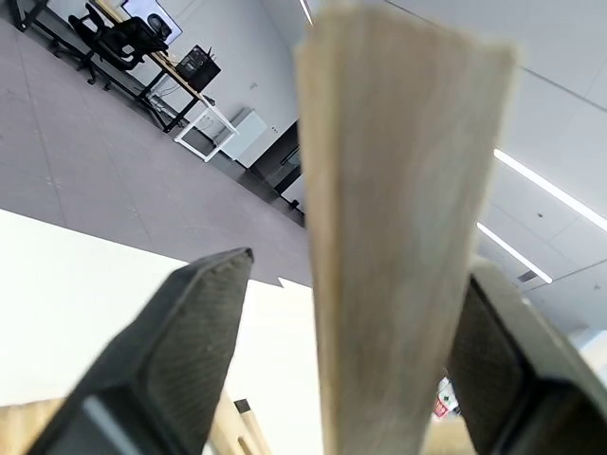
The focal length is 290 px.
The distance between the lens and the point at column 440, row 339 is 69 mm.
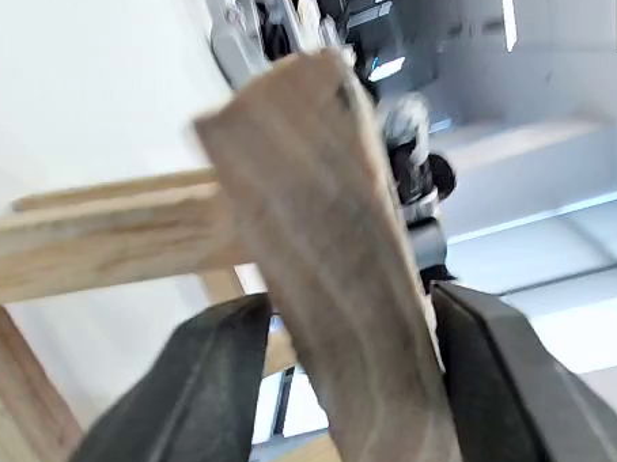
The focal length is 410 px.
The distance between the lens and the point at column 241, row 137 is 77 mm.
